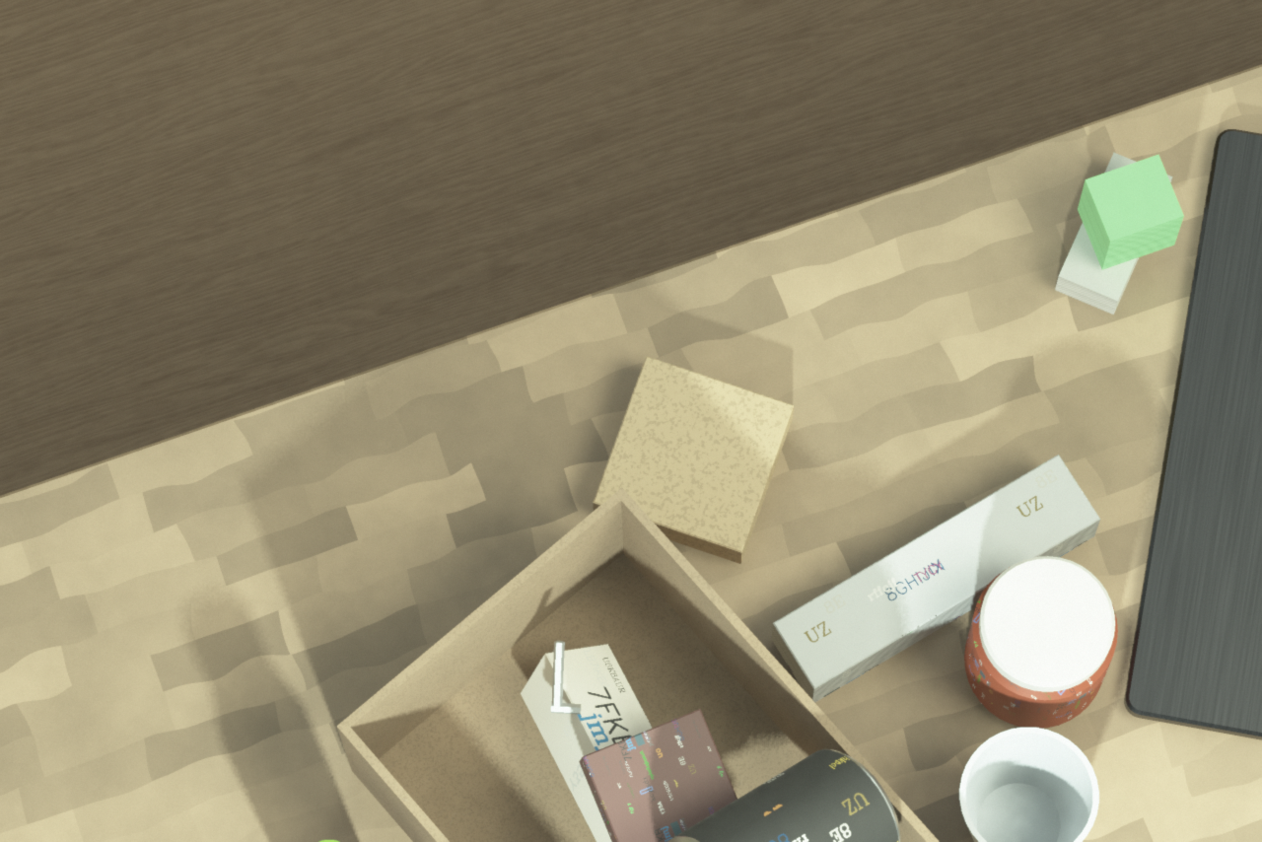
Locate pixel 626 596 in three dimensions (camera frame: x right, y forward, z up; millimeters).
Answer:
(-2, 2620, -99)

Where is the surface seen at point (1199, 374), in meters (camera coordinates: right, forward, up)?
(0.321, 2.643, 0.026)

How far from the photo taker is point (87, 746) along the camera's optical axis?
2.60 m

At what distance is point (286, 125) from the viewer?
3.68 m

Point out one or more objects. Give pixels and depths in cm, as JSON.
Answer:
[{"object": "box", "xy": [697, 456], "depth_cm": 261.6}, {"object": "jar", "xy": [1040, 642], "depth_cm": 251.1}]

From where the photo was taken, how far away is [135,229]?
12.005 ft

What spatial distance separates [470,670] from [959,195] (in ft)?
1.31

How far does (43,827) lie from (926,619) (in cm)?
50.2

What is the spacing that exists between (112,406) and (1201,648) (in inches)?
49.41

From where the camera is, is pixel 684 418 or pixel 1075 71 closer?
pixel 684 418

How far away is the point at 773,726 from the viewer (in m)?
2.60

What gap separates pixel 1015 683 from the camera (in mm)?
2522

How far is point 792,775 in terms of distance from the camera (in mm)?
2449

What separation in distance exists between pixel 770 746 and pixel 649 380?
21.7cm

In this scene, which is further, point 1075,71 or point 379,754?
point 1075,71

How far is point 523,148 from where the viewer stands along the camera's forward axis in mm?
3674

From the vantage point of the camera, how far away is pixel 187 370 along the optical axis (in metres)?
3.63
